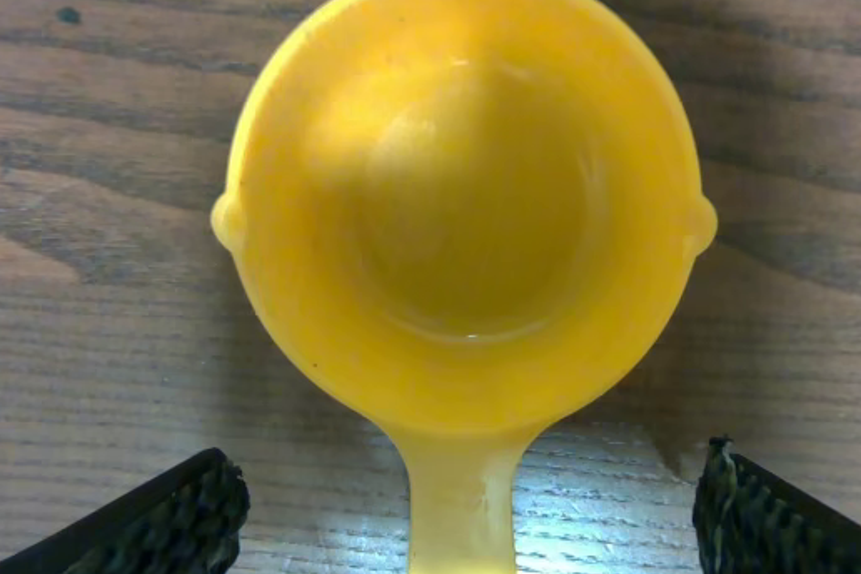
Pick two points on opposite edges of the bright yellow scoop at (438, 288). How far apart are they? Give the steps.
Physical size ≈ 6.1 cm
Edge pixels: (296, 366), (695, 150)
Size in the image = √((695 − 296)² + (366 − 150)²) = 454 px
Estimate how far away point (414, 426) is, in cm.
8.0
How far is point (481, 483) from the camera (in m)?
0.084
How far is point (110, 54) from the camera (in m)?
0.105
